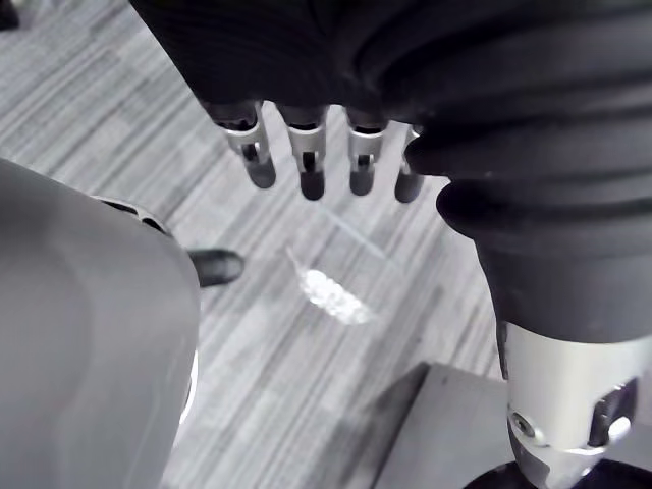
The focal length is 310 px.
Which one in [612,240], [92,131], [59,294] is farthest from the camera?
[92,131]

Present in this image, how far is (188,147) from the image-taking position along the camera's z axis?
1.906 feet

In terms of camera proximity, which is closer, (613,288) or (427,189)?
(613,288)

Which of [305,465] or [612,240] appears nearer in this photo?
[612,240]

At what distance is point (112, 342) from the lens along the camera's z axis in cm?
15.5

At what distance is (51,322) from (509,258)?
0.17 metres

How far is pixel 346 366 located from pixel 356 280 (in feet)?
0.59

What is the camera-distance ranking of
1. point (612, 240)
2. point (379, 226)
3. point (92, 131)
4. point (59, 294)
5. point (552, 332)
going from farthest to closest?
point (379, 226) → point (92, 131) → point (59, 294) → point (552, 332) → point (612, 240)

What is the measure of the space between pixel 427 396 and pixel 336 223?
41.2 cm

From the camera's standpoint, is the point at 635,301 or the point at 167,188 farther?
the point at 167,188

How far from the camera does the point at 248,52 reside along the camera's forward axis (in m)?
0.07

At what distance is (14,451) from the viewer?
11.1 cm

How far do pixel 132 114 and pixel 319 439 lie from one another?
2.287 feet

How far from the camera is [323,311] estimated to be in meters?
0.64

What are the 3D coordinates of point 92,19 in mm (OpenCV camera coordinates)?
(-435, -425, 549)

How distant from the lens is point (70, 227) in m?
0.15

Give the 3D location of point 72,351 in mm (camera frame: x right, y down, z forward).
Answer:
(-115, 42, 136)

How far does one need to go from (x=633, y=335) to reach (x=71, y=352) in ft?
0.69

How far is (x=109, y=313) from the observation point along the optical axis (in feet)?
0.51

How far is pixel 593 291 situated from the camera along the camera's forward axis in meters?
0.08

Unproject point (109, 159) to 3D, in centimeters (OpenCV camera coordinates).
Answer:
(-38.6, -16.6, 53.4)

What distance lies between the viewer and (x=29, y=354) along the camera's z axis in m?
0.12

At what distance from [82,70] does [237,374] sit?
1.966 ft
